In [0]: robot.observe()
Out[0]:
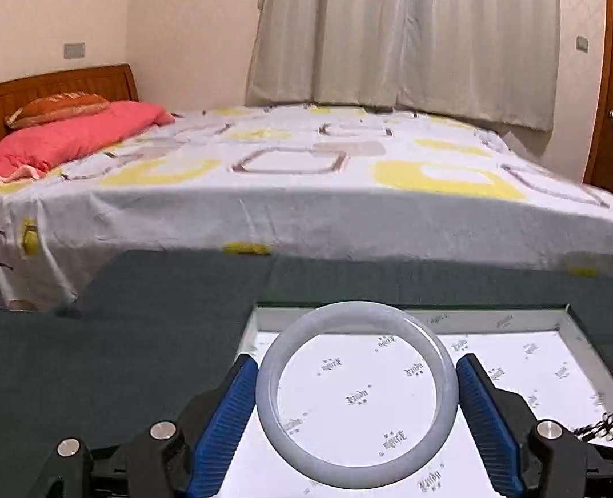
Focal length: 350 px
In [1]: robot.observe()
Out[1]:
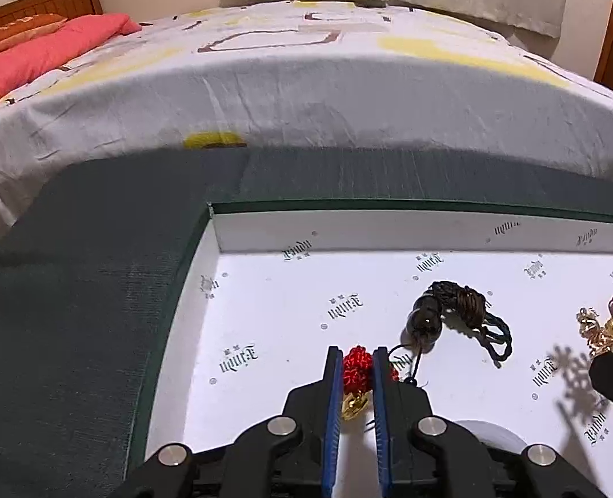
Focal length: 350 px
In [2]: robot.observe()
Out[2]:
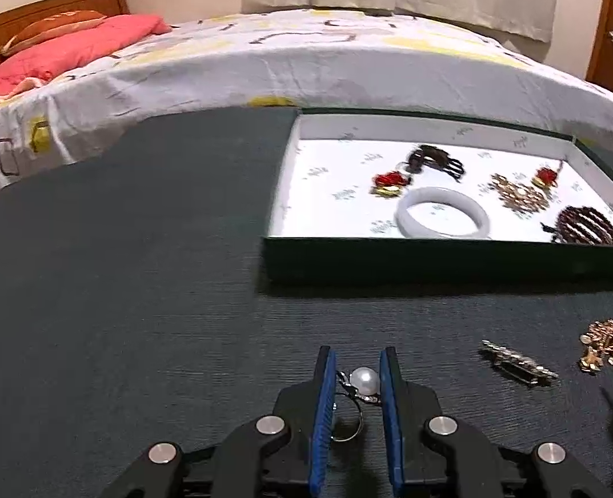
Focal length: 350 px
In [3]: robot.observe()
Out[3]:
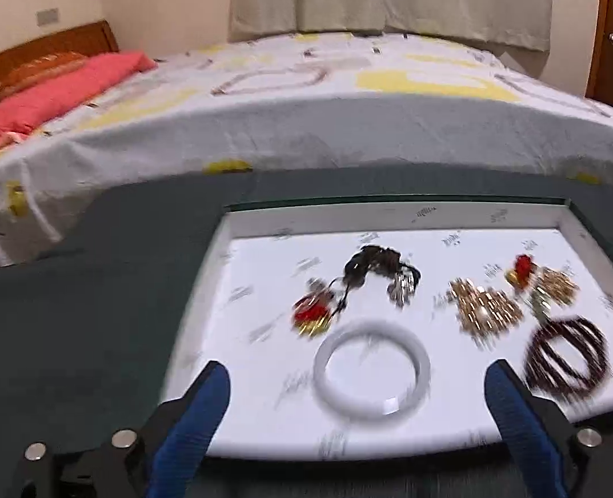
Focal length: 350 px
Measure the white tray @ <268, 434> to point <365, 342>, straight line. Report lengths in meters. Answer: 0.08
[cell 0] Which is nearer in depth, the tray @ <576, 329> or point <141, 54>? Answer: tray @ <576, 329>
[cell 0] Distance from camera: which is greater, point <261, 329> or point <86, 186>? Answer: point <86, 186>
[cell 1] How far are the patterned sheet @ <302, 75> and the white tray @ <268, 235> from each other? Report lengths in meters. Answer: 0.24
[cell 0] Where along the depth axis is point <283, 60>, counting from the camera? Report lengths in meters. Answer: 1.67
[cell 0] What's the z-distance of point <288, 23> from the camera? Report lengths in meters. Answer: 1.57
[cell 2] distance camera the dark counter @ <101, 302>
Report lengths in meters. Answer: 0.20
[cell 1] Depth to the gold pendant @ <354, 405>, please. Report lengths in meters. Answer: 0.12
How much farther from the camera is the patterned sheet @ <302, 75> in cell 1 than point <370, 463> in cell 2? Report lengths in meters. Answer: 0.23
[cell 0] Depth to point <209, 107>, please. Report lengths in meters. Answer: 1.90
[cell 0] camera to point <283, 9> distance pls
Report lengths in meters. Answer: 1.54
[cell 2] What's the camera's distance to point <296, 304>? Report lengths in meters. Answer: 0.19
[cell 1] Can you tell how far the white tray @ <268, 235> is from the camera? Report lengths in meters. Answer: 0.20
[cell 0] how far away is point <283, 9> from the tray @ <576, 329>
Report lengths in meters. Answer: 1.89
